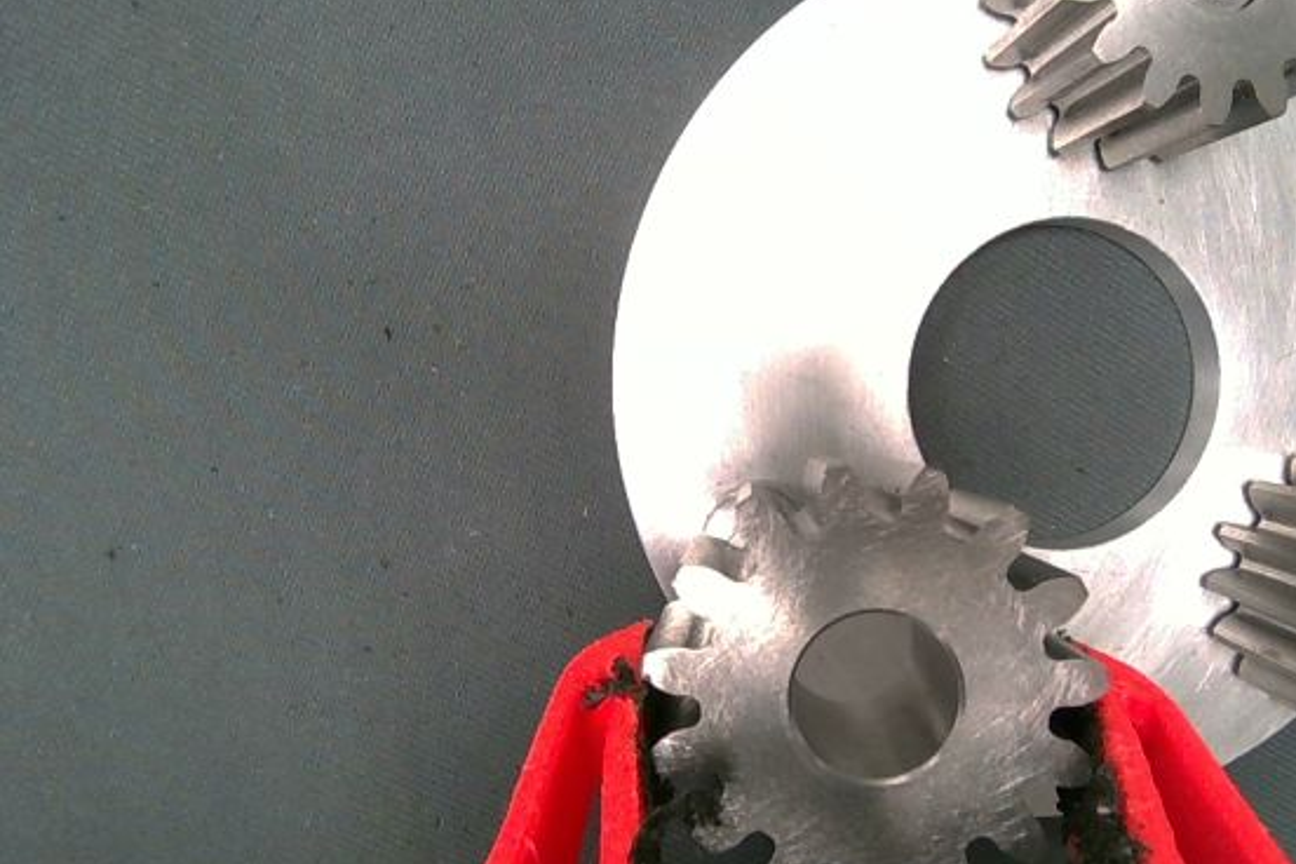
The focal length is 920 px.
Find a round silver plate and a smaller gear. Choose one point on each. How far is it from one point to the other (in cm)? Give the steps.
Round silver plate: at (778, 275), depth ≈ 13.7 cm
Smaller gear: at (874, 696), depth ≈ 8.4 cm
Gap across the image ≈ 4.9 cm
Depth gap = 13.7 − 8.4 = 5.3 cm
Distance = √(gap across the image² + depth gap²) = √(4.9² + 5.3²) = 7.2 cm
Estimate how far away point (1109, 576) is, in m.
0.148
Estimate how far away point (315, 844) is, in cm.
14.1
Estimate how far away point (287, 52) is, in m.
0.131
